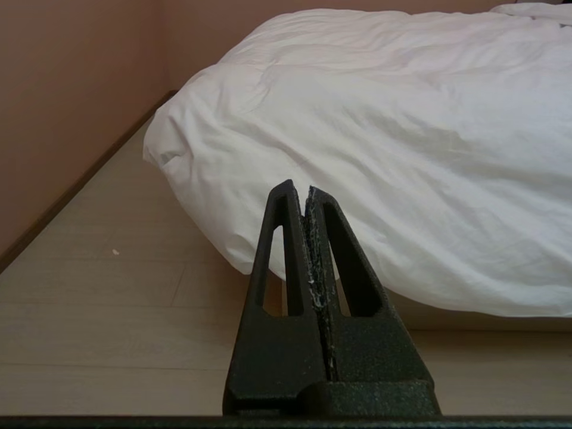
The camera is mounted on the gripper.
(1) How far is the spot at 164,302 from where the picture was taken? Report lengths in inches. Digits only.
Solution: 40.4
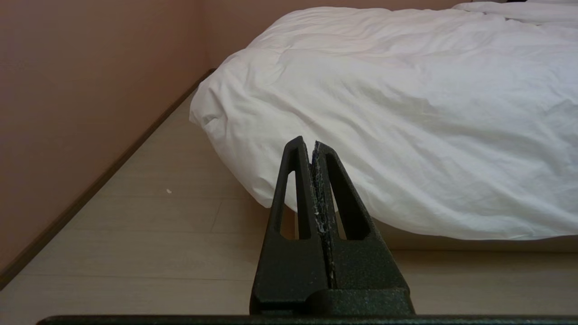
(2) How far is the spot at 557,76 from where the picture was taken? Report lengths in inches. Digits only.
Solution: 25.4
